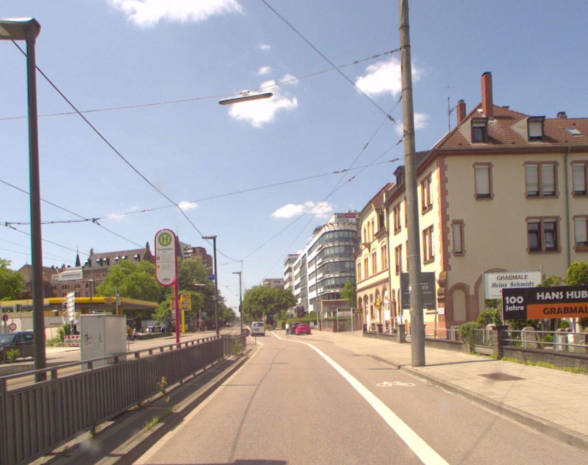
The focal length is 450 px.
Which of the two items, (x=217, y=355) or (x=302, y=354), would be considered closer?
(x=217, y=355)

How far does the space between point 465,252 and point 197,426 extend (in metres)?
23.6

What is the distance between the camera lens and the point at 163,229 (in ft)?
36.8

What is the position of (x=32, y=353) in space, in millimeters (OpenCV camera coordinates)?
(-2757, 1254, 4536)

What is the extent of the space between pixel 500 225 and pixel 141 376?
2572 centimetres

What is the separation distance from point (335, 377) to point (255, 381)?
86.7 inches

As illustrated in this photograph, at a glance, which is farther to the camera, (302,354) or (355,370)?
(302,354)

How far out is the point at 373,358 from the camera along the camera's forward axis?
58.0ft

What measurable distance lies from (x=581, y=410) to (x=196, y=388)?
7.09 meters

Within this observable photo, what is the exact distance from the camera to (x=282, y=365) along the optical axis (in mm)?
15074

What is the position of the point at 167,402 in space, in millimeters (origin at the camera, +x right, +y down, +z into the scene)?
(-2251, 2946, 7475)

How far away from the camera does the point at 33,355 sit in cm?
456

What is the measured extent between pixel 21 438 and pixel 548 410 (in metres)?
6.89

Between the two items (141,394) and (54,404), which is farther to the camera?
(141,394)

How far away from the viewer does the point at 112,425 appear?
5728 millimetres

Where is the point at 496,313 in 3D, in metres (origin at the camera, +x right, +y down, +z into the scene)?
(7.32, 2.92, 15.96)

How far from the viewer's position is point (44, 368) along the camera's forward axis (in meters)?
4.42

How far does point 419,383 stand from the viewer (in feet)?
33.7

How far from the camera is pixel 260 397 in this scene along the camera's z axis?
8549 millimetres

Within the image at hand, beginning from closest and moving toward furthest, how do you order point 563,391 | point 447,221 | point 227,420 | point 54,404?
point 54,404
point 227,420
point 563,391
point 447,221

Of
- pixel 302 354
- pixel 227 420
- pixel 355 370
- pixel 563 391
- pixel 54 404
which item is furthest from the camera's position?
pixel 302 354

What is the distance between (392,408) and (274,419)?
2.11 m

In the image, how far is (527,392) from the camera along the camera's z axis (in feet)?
25.9
